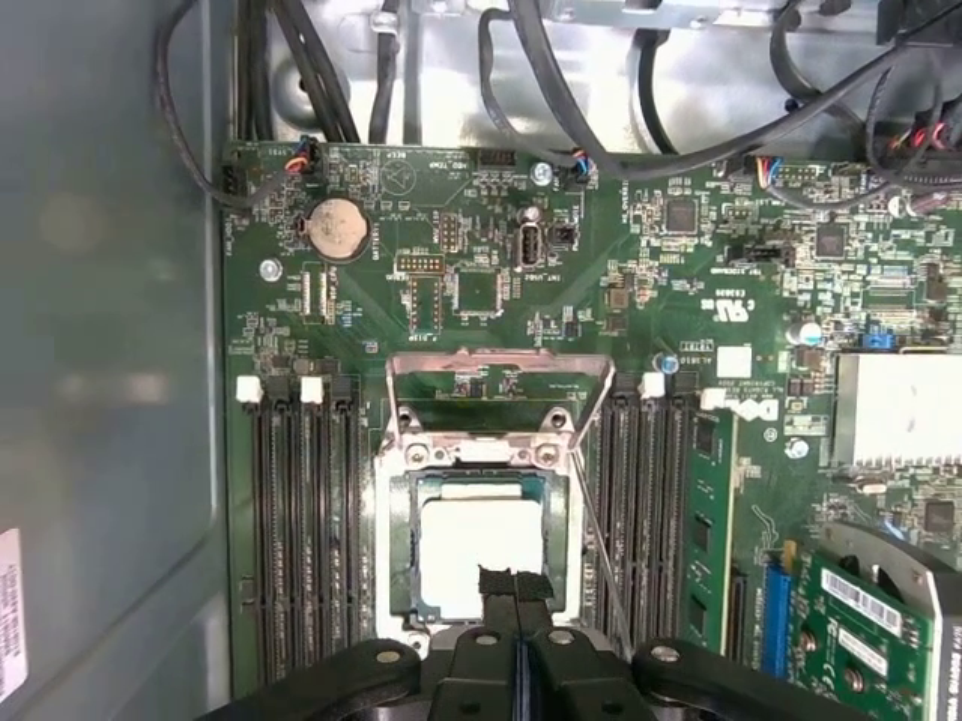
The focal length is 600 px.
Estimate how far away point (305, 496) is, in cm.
21.5
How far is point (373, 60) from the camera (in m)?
0.224
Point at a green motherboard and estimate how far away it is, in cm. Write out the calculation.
Position in the image: (716, 301)
Edge pixels: (228, 421), (871, 408)
Apparent size = sqrt((871 - 228)^2 + (421 - 408)^2) = 643 px
Real size: about 23.6 cm
Distance = focal length * real size / apparent size = 600 * 23.6 / 643 = 22.0 cm
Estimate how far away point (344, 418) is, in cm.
21.3
